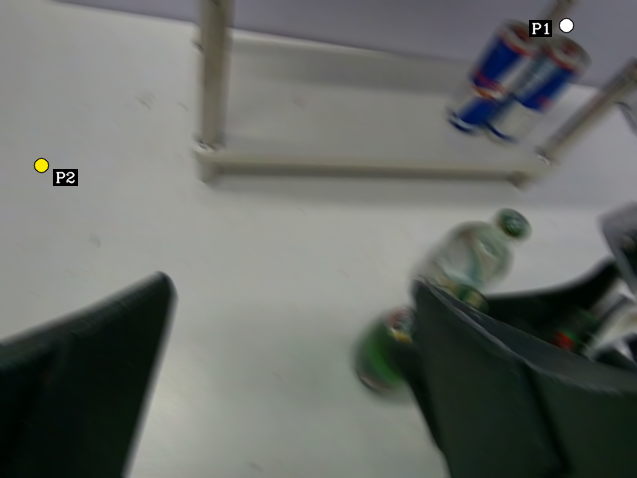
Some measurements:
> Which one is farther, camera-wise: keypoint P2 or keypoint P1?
keypoint P1
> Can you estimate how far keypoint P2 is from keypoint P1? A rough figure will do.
33 inches
